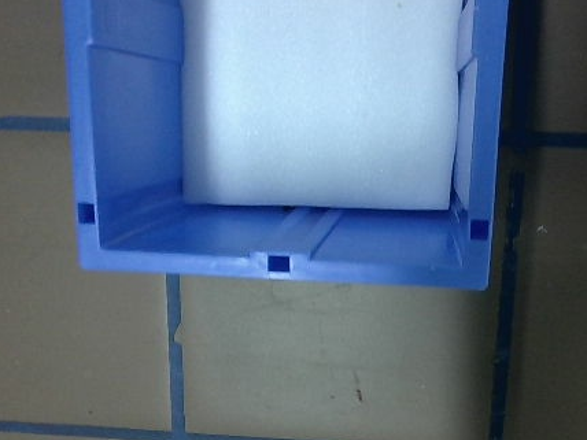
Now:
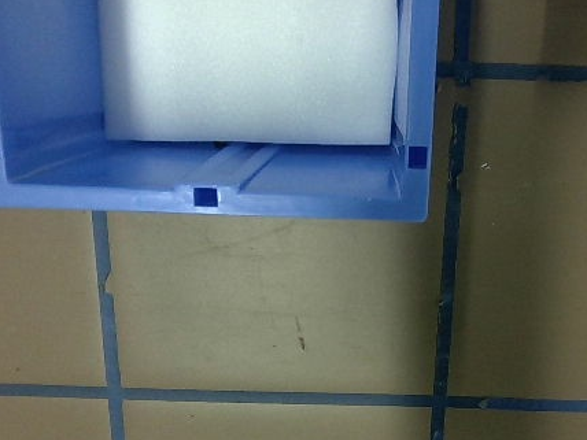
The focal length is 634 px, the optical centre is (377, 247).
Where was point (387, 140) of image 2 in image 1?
[446, 205]
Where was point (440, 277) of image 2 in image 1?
[496, 336]
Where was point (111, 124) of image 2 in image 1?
[189, 189]
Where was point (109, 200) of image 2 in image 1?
[190, 265]
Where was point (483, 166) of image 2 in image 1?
[539, 229]
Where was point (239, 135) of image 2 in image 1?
[306, 199]
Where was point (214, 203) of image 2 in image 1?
[287, 269]
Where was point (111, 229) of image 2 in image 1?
[183, 283]
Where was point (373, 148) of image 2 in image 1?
[433, 213]
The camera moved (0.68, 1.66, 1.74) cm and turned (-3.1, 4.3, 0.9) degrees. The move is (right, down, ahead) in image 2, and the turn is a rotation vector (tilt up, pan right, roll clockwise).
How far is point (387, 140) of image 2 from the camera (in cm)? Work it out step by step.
In image 1: (446, 205)
Lens distortion: small
Without the rotation = (446, 205) rotated by (3.1, -4.3, -0.9) degrees = (397, 170)
Parallax in y = 170 - 140 = 30 px
Pixels from centre = 170 - 247 = -77 px
Depth = (focal length · move down - pixels from centre · move ahead) / parallax = (634 · 1.66 - (-77) · 1.74) / 30 = (1052.44 - (-133.98)) / 30 = 1186.42 / 30 = 39.5 cm
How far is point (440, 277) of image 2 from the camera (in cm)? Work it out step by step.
In image 1: (496, 336)
Lens distortion: small
Without the rotation = (496, 336) rotated by (3.1, -4.3, -0.9) degrees = (448, 299)
Parallax in y = 299 - 277 = 22 px
Pixels from centre = 299 - 247 = 52 px
Depth = (focal length · move down - pixels from centre · move ahead) / parallax = (634 · 1.66 - 52 · 1.74) / 22 = (1052.44 - 90.48) / 22 = 961.96 / 22 = 43.7 cm
